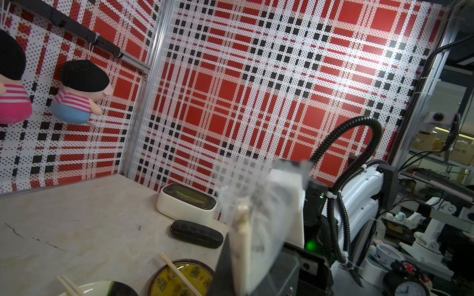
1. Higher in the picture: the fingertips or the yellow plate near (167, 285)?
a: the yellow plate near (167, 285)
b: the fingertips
b
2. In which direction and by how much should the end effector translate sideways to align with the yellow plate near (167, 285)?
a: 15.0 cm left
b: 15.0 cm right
a
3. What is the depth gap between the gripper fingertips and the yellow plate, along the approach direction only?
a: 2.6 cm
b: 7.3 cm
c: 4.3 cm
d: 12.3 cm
d
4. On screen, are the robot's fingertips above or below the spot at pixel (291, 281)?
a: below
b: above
b
